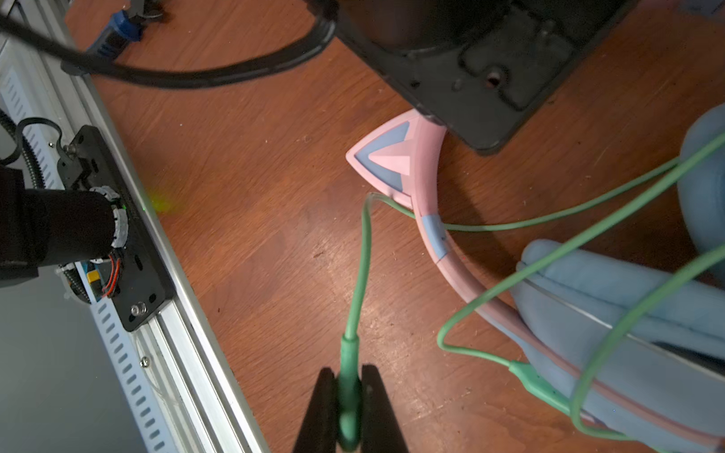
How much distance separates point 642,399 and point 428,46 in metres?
0.135

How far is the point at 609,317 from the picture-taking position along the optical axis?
4.67 inches

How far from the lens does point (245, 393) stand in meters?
0.261

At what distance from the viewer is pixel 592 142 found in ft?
0.569

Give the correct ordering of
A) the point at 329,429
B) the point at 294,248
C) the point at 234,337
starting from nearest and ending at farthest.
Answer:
1. the point at 329,429
2. the point at 294,248
3. the point at 234,337

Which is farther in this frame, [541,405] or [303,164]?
[303,164]

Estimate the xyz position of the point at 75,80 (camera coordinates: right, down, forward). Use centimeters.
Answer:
(-32.1, -15.4, 31.4)

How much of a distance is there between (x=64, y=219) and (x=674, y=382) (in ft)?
1.239

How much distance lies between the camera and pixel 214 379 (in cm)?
27.1

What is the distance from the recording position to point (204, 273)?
26.9cm

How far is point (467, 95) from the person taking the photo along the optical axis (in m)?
0.090

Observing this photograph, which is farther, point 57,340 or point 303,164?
point 57,340

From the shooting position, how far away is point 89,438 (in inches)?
12.90

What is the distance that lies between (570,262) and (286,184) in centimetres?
18.8

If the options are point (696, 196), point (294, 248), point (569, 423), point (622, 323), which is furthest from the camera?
point (294, 248)

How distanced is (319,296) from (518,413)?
14.5cm

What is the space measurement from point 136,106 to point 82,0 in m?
0.152

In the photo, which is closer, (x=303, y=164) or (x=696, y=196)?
(x=696, y=196)

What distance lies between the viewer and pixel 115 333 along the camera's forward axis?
0.306 m

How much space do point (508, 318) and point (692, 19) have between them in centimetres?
17.0

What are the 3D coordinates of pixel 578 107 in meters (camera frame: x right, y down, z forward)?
(0.122, -0.064, 0.174)

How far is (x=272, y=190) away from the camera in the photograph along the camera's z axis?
0.242m

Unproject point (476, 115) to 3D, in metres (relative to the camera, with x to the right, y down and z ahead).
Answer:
(0.033, -0.031, 0.090)
